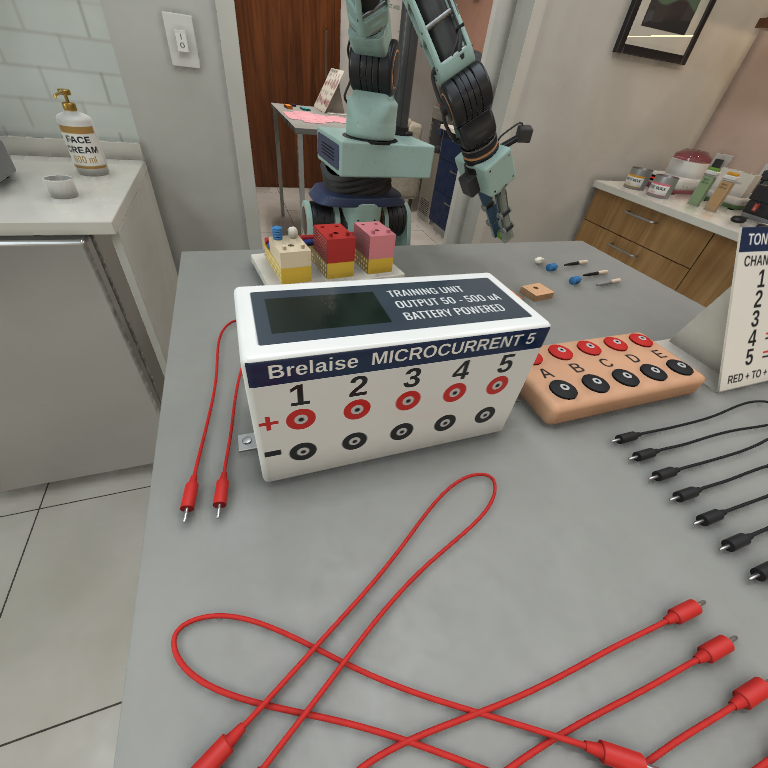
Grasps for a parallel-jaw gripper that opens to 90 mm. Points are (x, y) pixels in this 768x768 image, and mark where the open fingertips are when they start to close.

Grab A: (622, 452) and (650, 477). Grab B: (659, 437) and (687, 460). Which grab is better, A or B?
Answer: B

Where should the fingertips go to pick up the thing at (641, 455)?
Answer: [[655, 443], [674, 458]]

